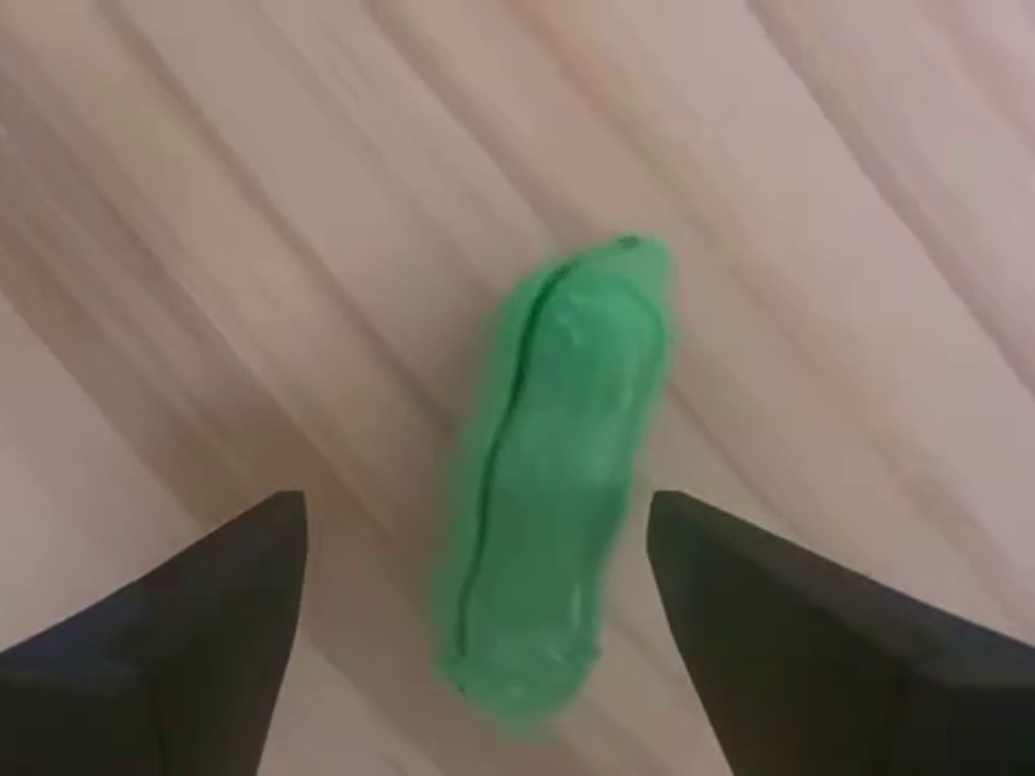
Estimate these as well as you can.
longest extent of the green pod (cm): 8
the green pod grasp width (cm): 3
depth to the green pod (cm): 11
